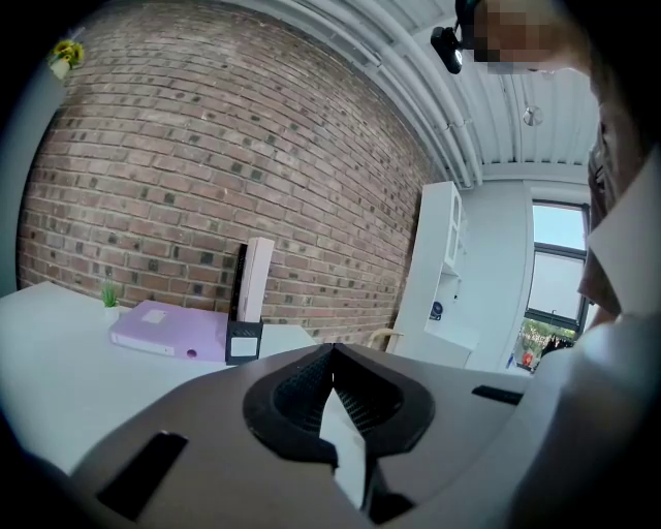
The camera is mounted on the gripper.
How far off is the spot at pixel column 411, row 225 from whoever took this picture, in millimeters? 1226 mm
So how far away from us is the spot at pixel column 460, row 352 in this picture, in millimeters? 752 mm
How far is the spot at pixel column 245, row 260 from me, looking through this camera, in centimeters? 42.7 cm
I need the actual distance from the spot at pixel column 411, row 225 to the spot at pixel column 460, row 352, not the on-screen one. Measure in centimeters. 103.1 cm
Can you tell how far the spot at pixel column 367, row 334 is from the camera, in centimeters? 107.2 cm
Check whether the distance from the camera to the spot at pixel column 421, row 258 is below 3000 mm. Yes
